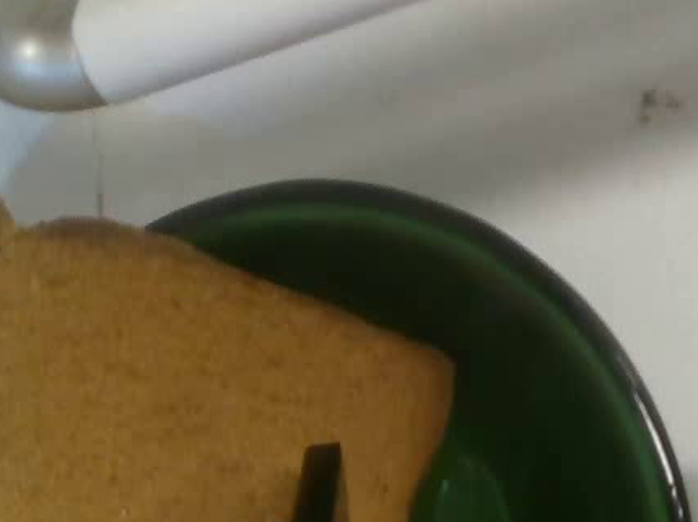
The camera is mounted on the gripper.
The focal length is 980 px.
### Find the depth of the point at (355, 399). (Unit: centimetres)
21.9 cm

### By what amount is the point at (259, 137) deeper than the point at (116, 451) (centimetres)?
8.2 cm

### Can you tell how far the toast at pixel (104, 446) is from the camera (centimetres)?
20.1 cm

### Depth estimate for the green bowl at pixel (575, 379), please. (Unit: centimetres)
19.4 cm

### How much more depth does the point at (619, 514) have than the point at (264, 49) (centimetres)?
2.9 cm

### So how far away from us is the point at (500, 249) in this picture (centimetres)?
19.8 cm

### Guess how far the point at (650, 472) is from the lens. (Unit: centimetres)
18.2 cm

